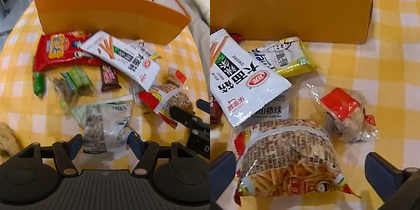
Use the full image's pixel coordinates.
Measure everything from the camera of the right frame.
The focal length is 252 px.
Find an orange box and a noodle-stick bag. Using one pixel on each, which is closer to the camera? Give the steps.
Orange box: pixel (272, 1), depth ≈ 25.2 cm
Noodle-stick bag: pixel (292, 162), depth ≈ 16.2 cm
Depths: 16.2 < 25.2
Closer to the camera: noodle-stick bag
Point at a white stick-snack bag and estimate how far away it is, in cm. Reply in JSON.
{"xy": [235, 75], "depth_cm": 23.3}
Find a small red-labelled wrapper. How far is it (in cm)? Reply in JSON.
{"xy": [347, 118], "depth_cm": 19.6}
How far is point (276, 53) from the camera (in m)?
0.264
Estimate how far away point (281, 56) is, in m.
0.258
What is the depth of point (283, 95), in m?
0.240
